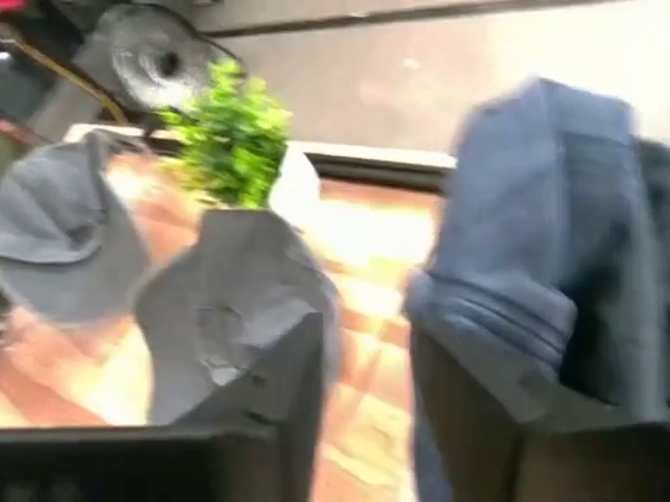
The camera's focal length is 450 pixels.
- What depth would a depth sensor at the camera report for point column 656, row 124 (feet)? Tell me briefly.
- Estimated at 4.0 feet.
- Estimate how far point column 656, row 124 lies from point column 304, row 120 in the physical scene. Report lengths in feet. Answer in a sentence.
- I get 4.1 feet.
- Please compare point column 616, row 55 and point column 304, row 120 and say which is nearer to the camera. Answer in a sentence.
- Point column 616, row 55 is nearer.
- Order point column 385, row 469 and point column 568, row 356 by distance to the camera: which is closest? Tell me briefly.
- Point column 568, row 356, by the look of it.
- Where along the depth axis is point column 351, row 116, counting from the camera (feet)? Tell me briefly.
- Depth: 5.9 feet.
